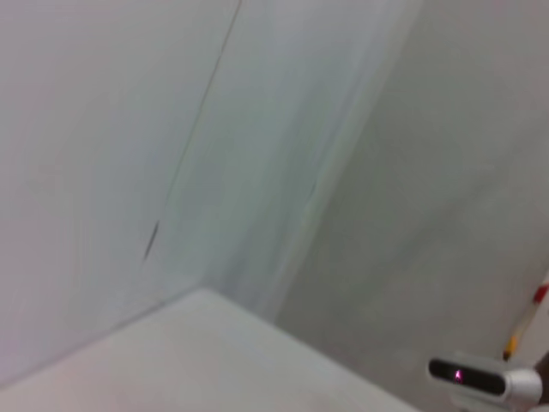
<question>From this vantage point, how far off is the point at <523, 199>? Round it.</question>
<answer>About 5 ft.</answer>
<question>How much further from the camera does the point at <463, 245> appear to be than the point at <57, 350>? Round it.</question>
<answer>About 3 ft.</answer>
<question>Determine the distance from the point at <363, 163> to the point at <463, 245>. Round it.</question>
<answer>About 1 ft.</answer>
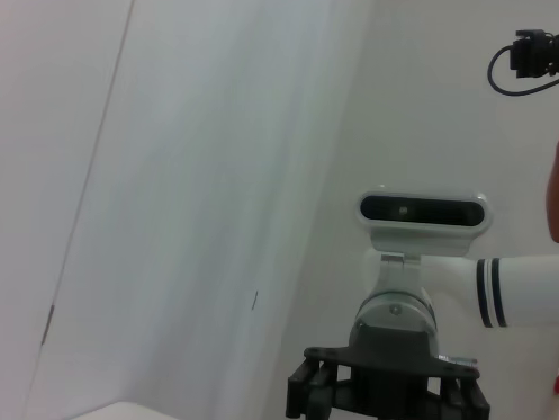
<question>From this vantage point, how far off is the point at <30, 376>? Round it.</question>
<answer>About 2 ft.</answer>
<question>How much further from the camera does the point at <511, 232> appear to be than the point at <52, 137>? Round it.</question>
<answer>About 3 ft.</answer>
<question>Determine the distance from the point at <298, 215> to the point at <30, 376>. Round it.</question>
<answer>About 3 ft.</answer>
